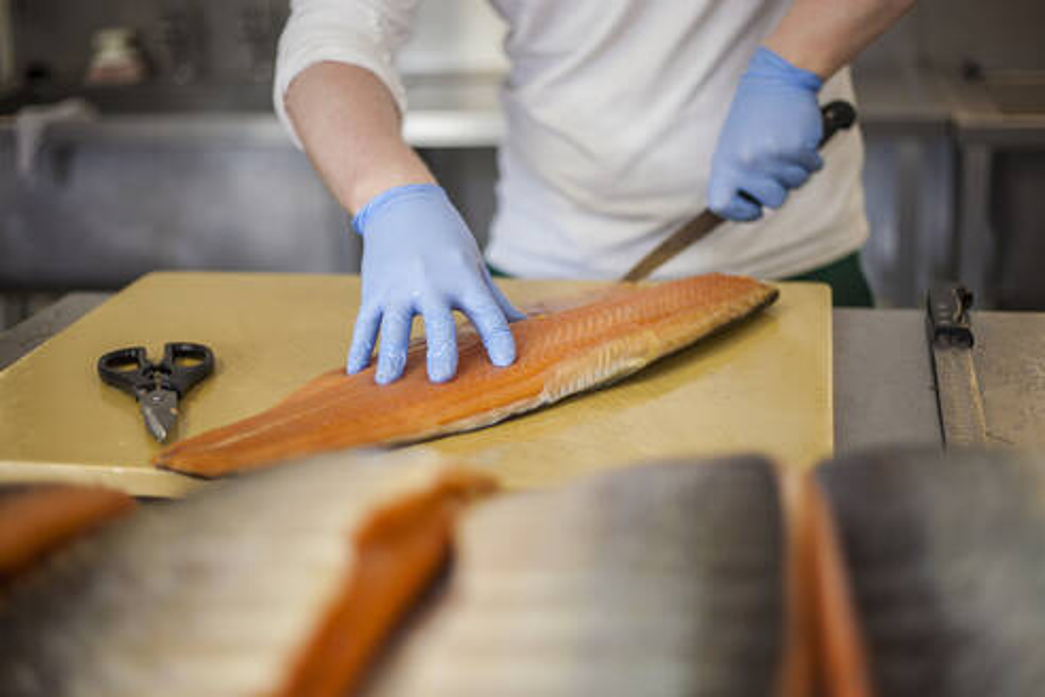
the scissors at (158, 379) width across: 10 cm
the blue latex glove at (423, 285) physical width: 12 cm
